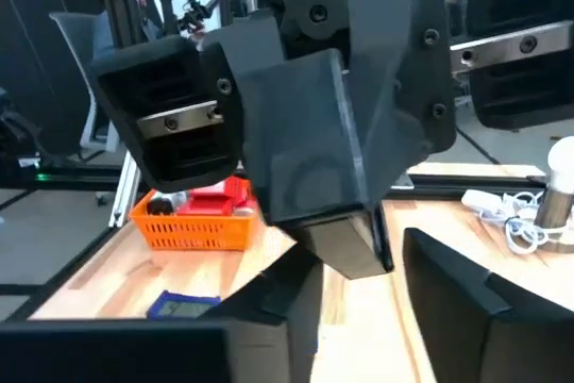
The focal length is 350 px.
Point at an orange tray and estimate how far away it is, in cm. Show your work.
Location: (171, 232)
Edges: (131, 214), (250, 242)
Size in pixels = sqrt((250 - 131)^2 + (242 - 214)^2) = 122 px
Physical size ≈ 15.1 cm
Depth = focal length * physical size / size in pixels = 350 * 15.1 / 122 = 43.3 cm
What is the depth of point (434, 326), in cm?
8.4
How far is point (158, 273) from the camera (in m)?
0.422
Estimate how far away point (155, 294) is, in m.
0.391
